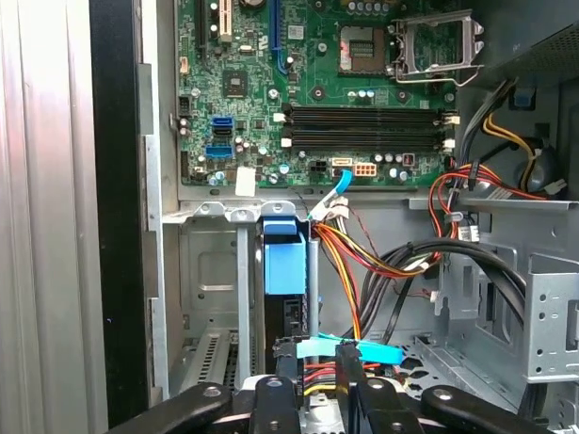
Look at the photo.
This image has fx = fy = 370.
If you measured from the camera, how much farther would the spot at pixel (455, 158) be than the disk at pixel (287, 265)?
0.142 m.
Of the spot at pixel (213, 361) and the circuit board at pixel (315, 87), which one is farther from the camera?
The circuit board at pixel (315, 87).
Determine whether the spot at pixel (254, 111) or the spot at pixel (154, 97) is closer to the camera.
The spot at pixel (154, 97).
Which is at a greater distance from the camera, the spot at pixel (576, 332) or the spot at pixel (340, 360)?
The spot at pixel (576, 332).
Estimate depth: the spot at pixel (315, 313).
0.202 m.
